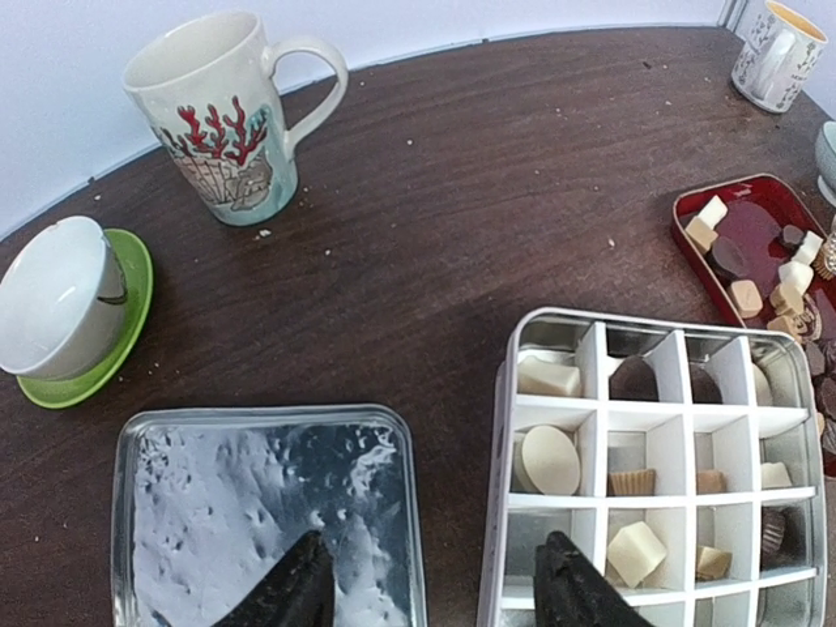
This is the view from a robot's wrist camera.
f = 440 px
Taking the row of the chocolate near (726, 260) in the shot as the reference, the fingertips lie below it.
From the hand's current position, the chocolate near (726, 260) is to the right.
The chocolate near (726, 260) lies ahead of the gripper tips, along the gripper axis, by 19.8 centimetres.
